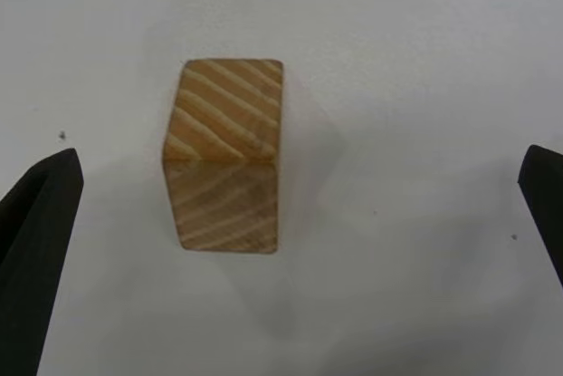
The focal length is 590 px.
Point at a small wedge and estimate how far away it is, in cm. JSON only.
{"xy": [225, 154], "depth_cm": 12.4}
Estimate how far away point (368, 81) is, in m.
0.14
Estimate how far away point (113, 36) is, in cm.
14.7
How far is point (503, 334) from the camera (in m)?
0.14
